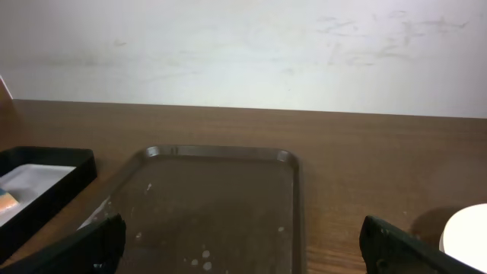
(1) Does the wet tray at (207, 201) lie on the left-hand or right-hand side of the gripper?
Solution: Left.
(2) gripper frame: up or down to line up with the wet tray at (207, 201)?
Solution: Down.
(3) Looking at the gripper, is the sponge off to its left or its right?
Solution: Left.
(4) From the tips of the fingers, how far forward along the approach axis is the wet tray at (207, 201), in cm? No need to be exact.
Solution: 21 centimeters.
